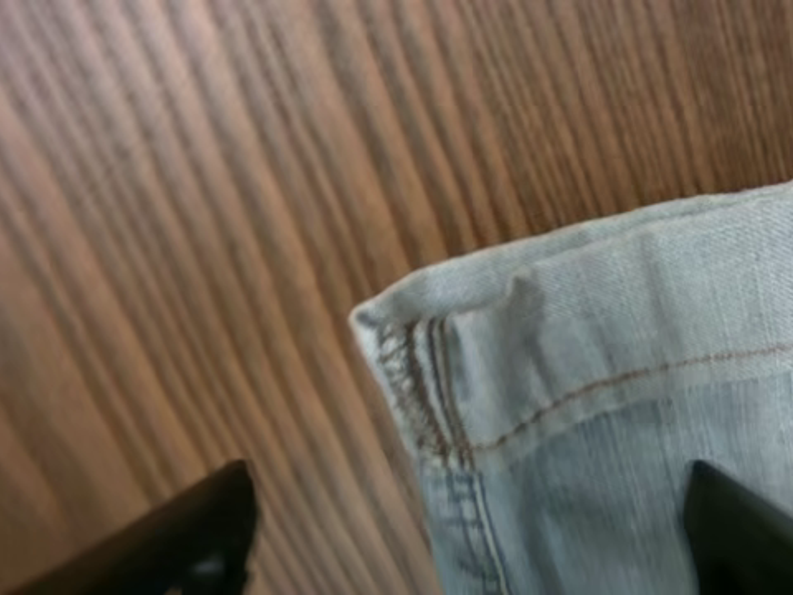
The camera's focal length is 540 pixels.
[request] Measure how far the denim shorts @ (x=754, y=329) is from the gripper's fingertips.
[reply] 6.0 centimetres
